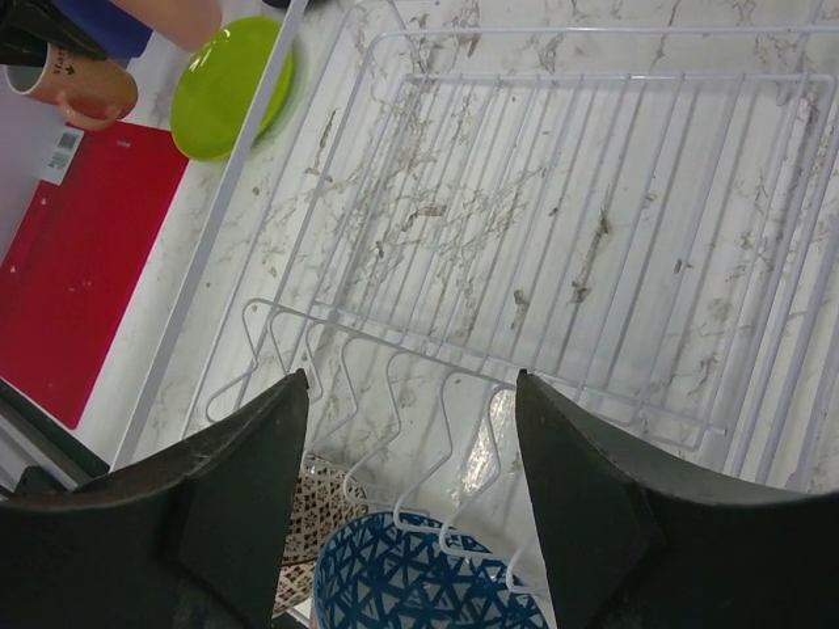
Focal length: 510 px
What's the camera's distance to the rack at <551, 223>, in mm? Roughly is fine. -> 331 mm
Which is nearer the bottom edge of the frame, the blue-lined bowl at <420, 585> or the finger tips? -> the blue-lined bowl at <420, 585>
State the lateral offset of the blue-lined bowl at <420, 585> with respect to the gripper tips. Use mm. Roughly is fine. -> right 3 mm
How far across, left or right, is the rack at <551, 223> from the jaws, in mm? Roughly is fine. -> right 90 mm
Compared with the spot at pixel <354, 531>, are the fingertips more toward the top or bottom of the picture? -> top
